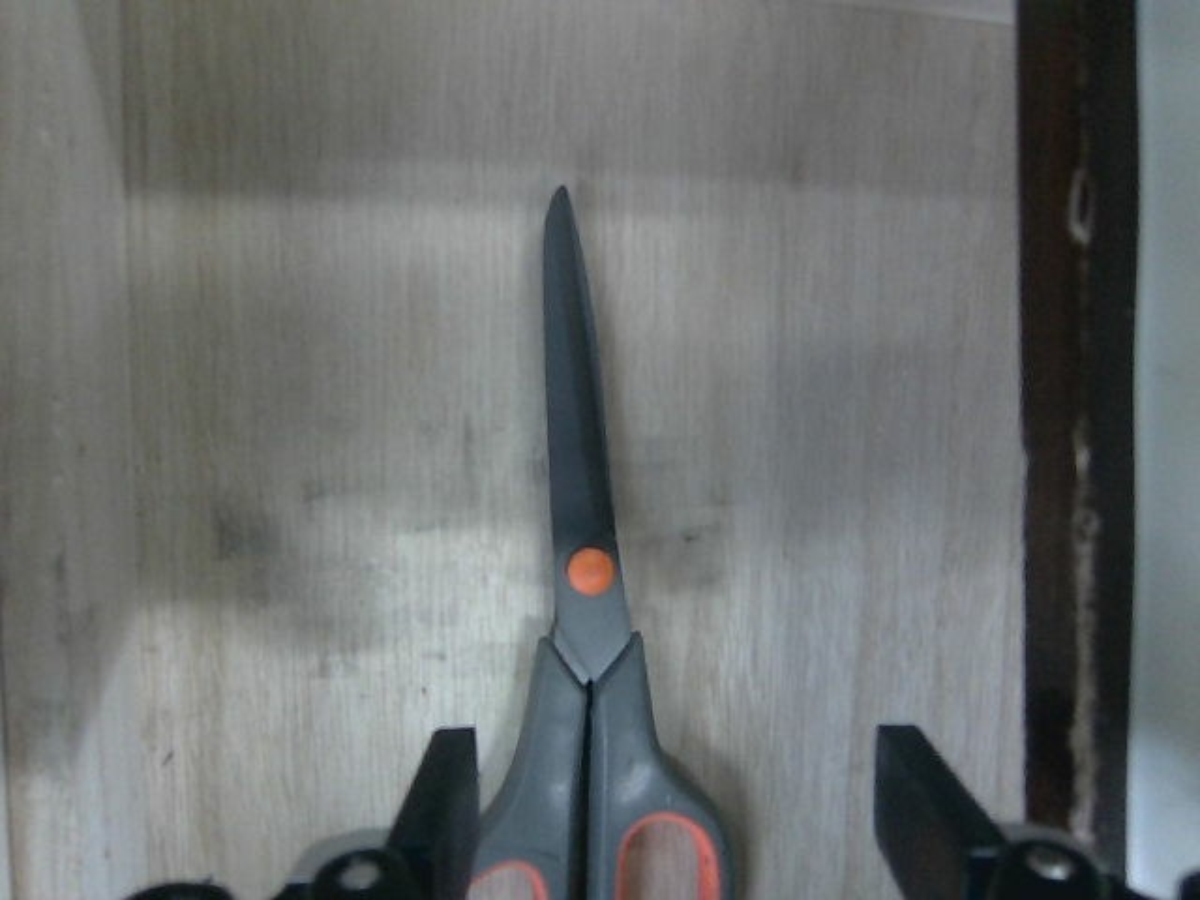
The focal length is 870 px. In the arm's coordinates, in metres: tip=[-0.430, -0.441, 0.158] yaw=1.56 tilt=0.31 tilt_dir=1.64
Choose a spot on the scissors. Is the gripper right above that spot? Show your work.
Scissors: pixel (589, 779)
Going straight down, the gripper lands at: (619, 705)
Offset right in the image ≈ -0.006 m
Offset up in the image ≈ -0.016 m
Image right, in the arm's axes = (cos(yaw), sin(yaw)) = (cos(1.56), sin(1.56)) = (0.011, 1.000)
Image up, in the arm's axes = (-sin(yaw), cos(yaw)) = (-1.000, 0.011)
Move = offset right × image right + offset up × image up = -0.006 × (0.011, 1.000) + (-0.016) × (-1.000, 0.011) = (0.016, -0.006) m
New position = tip + move = (-0.430, -0.441) + (0.016, -0.006) = (-0.414, -0.447) m
Distance to move = √(0.016² + (-0.006)²) = 0.017 m
Lined up (within 0.02 m)? 0.017 < 0.02, so yes
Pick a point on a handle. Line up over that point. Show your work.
Handle: pixel (634, 788)
Going straight down, the gripper lands at: (619, 705)
Offset right in the image ≈ 0.003 m
Offset up in the image ≈ -0.018 m
Image right, in the arm's axes = (cos(yaw), sin(yaw)) = (cos(1.56), sin(1.56)) = (0.011, 1.000)
Image up, in the arm's axes = (-sin(yaw), cos(yaw)) = (-1.000, 0.011)
Move = offset right × image right + offset up × image up = 0.003 × (0.011, 1.000) + (-0.018) × (-1.000, 0.011) = (0.018, 0.003) m
New position = tip + move = (-0.430, -0.441) + (0.018, 0.003) = (-0.412, -0.438) m
Distance to move = √(0.018² + 0.003²) = 0.018 m
Lined up already (within 0.02 m)? 0.018 < 0.02, so yes
